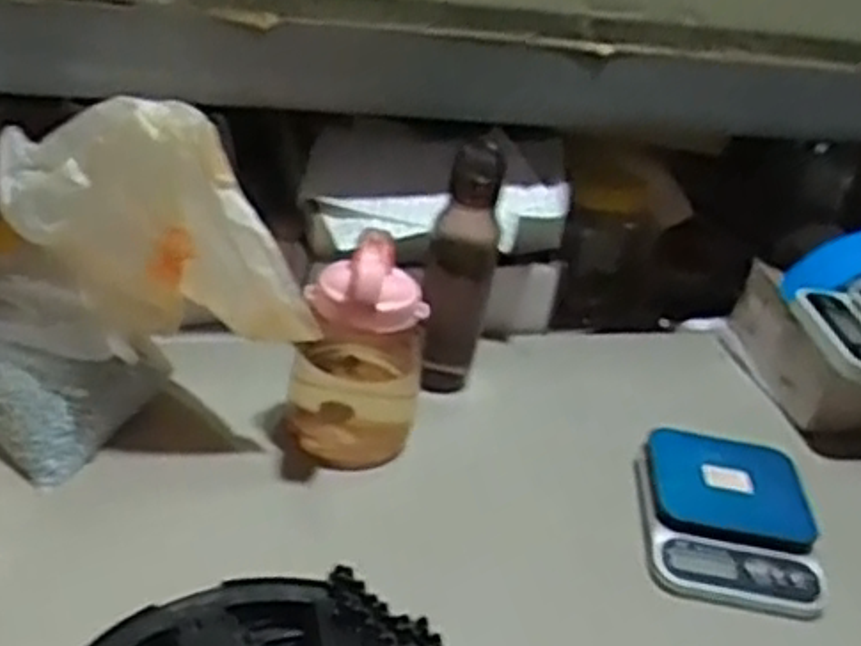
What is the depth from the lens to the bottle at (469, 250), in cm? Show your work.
Edges: (485, 137), (430, 391)
True size across the line of sight ≈ 25.6 cm
Size in the image = √((485 - 430)² + (391 - 137)²) = 260 px
Focal length ≈ 1060 px
Depth = focal length × true size / size in the image = 1060 × 25.6 / 260 = 104.4 cm
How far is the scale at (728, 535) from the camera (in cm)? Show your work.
Edges: (731, 439), (732, 606)
True size across the line of sight ≈ 14.8 cm
Size in the image = √((732 - 731)² + (606 - 439)²) = 167 px
Depth = focal length × true size / size in the image = 1060 × 14.8 / 167 = 93.9 cm
